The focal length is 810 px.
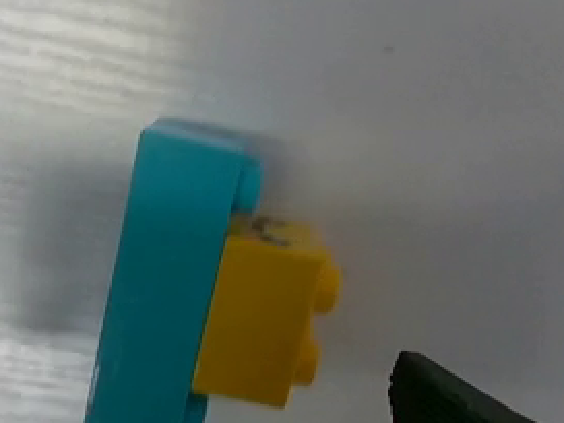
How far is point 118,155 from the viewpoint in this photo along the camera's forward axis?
0.180 metres

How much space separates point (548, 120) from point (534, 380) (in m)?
0.061

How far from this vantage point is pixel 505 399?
196 millimetres

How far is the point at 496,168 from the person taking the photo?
186mm

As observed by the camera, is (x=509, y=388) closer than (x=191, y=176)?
No

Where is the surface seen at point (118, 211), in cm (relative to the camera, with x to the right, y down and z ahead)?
(-3.7, 0.0, 18.2)

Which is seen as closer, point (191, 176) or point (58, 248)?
point (191, 176)

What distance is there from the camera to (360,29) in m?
0.179

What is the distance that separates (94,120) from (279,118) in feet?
0.135

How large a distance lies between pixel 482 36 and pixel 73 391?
4.85 inches

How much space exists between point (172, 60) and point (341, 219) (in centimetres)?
5.2

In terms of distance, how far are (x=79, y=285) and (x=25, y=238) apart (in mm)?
17

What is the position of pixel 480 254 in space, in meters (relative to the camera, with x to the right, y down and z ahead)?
(0.045, 0.010, 0.190)

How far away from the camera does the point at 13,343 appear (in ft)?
0.611

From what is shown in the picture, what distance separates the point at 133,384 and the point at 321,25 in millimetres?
86

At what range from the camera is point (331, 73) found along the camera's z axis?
180 mm

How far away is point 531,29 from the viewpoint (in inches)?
7.15

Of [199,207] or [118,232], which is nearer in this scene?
[199,207]

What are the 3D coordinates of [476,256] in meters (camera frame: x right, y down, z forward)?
(0.044, 0.011, 0.190)

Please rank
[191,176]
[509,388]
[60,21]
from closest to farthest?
[191,176] → [60,21] → [509,388]

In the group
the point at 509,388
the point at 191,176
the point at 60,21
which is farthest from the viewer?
the point at 509,388

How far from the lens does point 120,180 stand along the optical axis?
0.595 ft

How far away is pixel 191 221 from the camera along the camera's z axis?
15.2 centimetres
